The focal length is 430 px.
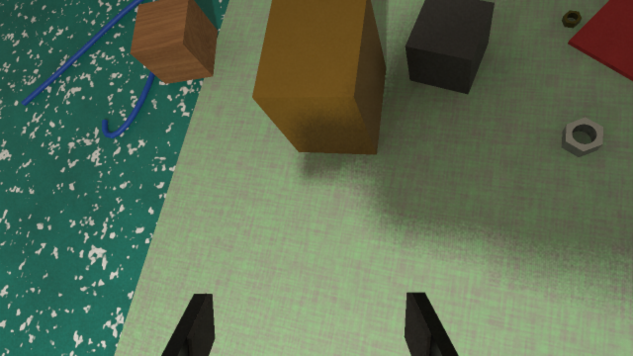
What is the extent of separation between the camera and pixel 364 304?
0.876 ft

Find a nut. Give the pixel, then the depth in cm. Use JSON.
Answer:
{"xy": [586, 128], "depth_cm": 25.8}

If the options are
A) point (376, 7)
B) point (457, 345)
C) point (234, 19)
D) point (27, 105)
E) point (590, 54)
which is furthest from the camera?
point (27, 105)

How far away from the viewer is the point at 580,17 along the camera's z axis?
28.1cm

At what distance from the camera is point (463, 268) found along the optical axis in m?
0.258

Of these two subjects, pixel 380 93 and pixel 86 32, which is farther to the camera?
pixel 86 32

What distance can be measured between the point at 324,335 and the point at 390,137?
0.452ft

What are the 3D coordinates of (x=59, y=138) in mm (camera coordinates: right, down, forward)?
(-232, -35, 386)

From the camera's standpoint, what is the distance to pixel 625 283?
233 mm

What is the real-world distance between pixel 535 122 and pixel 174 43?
0.258m

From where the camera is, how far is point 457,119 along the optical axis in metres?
0.288

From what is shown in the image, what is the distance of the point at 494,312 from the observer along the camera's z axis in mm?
246

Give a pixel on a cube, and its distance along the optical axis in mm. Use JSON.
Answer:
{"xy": [174, 41], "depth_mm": 319}

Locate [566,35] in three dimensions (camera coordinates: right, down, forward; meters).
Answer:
(0.167, -0.095, 0.285)

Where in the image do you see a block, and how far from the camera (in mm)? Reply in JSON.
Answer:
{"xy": [322, 75], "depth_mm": 229}

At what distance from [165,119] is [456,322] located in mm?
271

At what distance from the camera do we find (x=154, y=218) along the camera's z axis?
0.331 metres

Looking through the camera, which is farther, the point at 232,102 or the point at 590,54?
the point at 232,102

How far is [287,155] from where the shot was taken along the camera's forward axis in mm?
315

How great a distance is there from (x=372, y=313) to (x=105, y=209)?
0.754 ft
